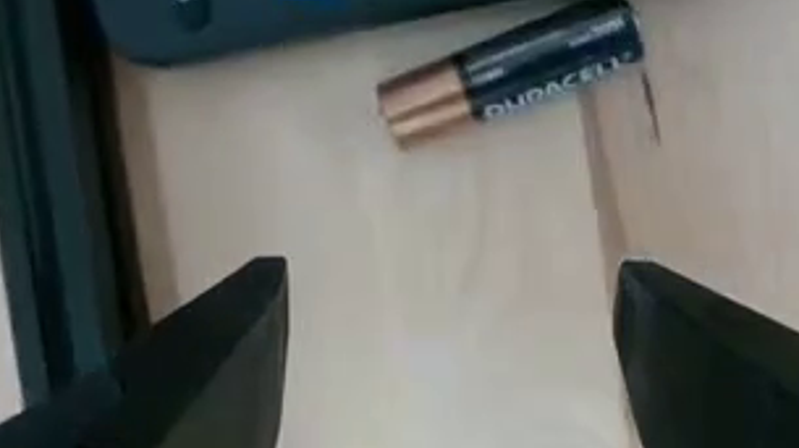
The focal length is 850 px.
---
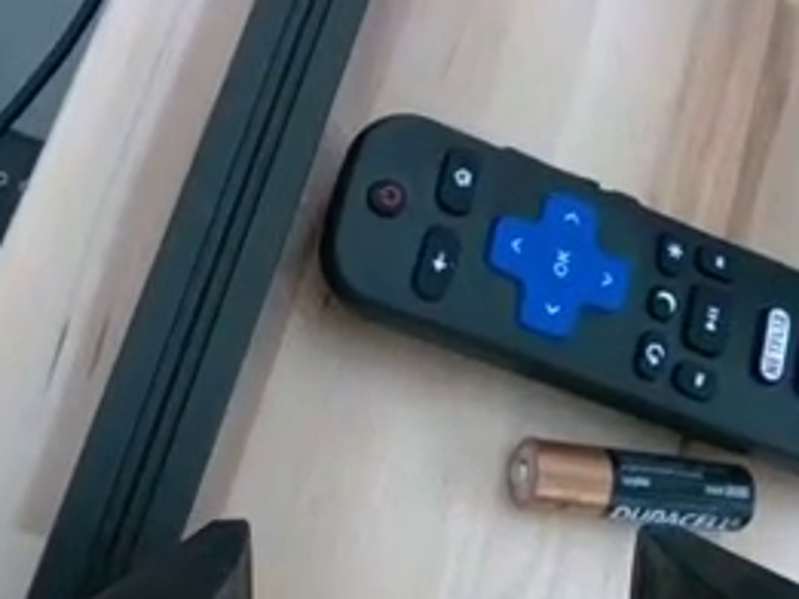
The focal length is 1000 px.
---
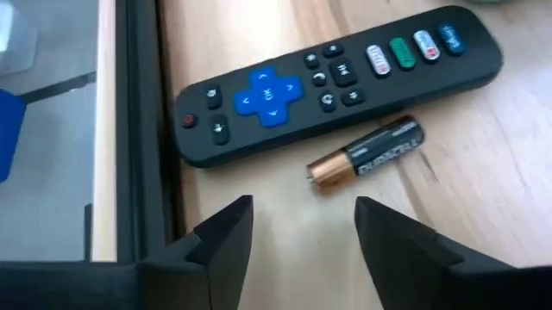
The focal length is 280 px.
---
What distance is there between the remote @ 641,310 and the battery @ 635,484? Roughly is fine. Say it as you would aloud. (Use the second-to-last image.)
three centimetres
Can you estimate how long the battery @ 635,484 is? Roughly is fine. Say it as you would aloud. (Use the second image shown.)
five centimetres
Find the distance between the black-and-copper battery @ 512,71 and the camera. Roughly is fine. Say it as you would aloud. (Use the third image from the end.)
fifteen centimetres
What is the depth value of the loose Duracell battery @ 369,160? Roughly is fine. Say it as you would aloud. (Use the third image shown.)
eleven centimetres
